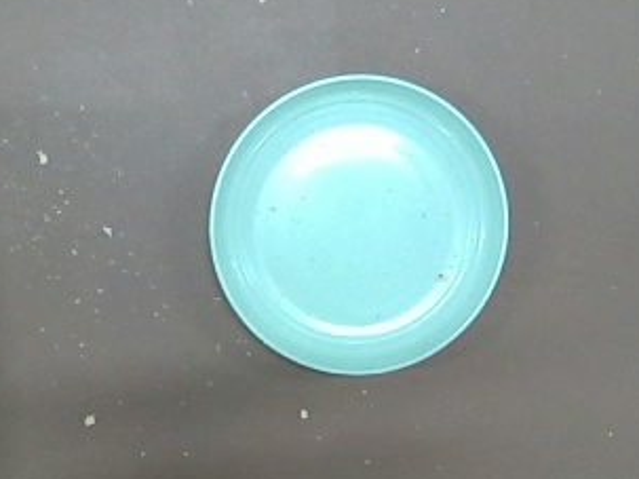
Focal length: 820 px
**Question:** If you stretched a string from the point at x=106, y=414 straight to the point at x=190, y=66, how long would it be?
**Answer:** Roughly 248 mm.

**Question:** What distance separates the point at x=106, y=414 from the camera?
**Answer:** Estimated at 563 mm.

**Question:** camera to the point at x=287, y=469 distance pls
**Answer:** Maybe 577 mm.

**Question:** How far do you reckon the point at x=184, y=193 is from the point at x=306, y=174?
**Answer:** About 84 mm apart.

